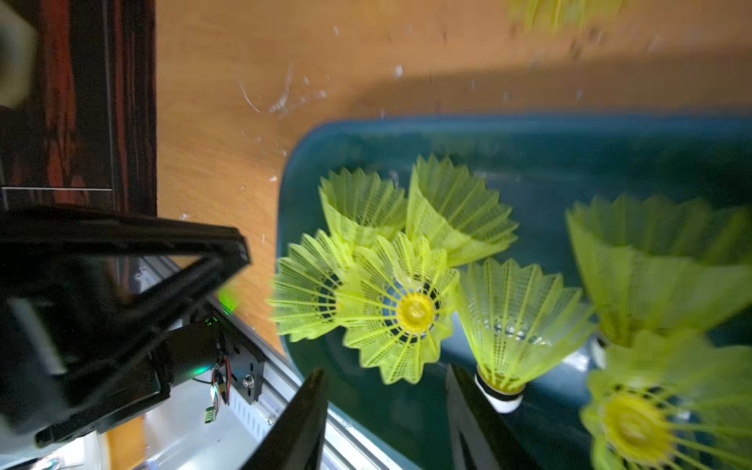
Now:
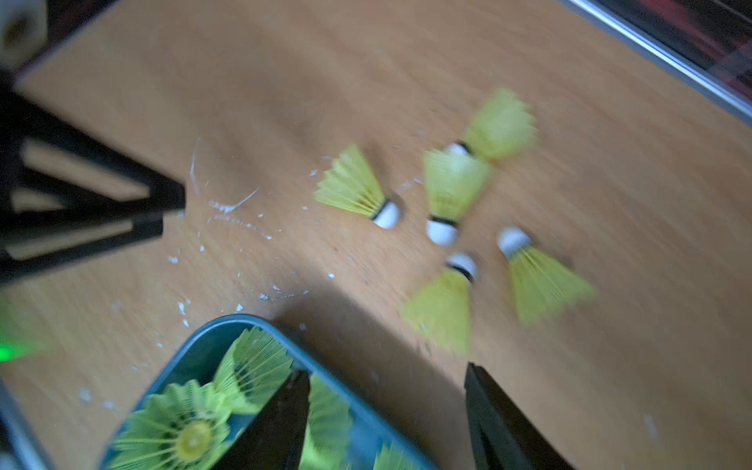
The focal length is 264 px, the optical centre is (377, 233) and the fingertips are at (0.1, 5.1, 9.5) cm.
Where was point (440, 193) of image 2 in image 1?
out of view
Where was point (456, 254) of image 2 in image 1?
out of view
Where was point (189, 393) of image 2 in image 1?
[313, 253]
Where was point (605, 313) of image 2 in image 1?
out of view
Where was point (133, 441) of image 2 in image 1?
[287, 303]
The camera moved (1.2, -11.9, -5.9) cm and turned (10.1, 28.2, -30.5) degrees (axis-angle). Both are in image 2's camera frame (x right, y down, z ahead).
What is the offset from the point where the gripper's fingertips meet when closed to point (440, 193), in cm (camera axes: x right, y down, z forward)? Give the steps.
Same point in image 1: out of view, so can't triangulate
Estimated depth ≈ 25.2 cm
Right of the camera ≈ 6.0 cm
Down from the camera ≈ -3.6 cm
Offset = (right, down, depth) − fingertips = (6.0, -3.6, 25.2) − (0.1, 5.1, 9.5) = (5.9, -8.7, 15.7) cm
Between the fingers? no
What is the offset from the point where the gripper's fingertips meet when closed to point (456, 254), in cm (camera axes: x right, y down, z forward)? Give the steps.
Same point in image 1: out of view, so can't triangulate
Estimated depth ≈ 25.9 cm
Right of the camera ≈ 7.8 cm
Down from the camera ≈ 1.9 cm
Offset = (right, down, depth) − fingertips = (7.8, 1.9, 25.9) − (0.1, 5.1, 9.5) = (7.7, -3.2, 16.4) cm
Between the fingers? no
